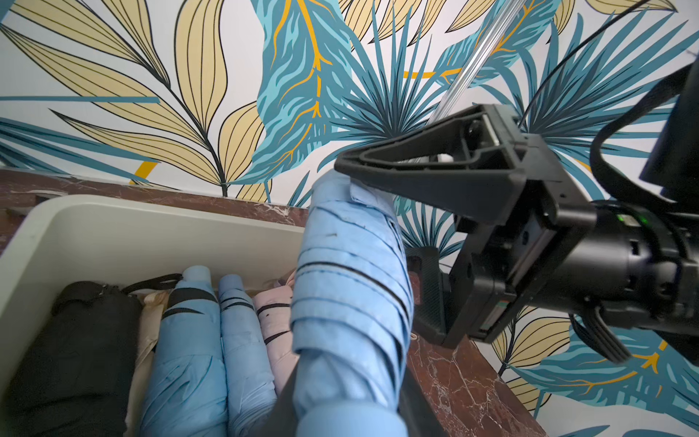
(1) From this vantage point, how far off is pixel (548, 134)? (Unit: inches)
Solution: 23.5 in
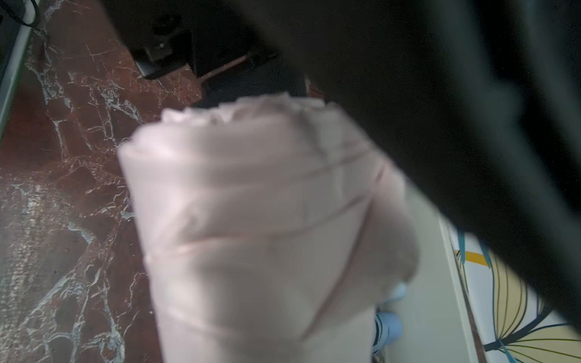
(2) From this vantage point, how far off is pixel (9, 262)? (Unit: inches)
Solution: 9.2 in
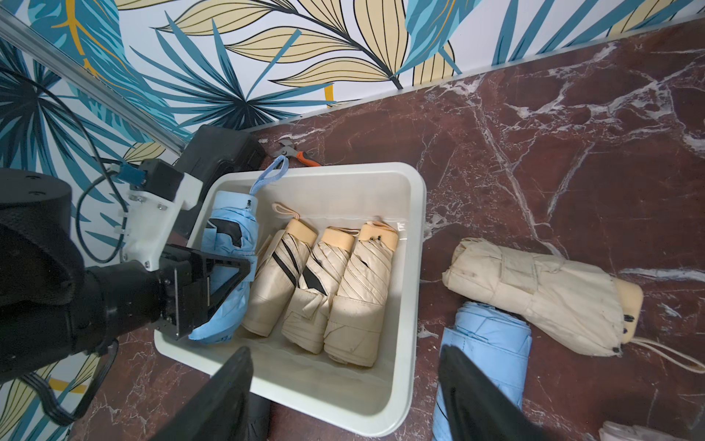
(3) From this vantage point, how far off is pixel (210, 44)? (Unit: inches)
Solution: 18.8 in
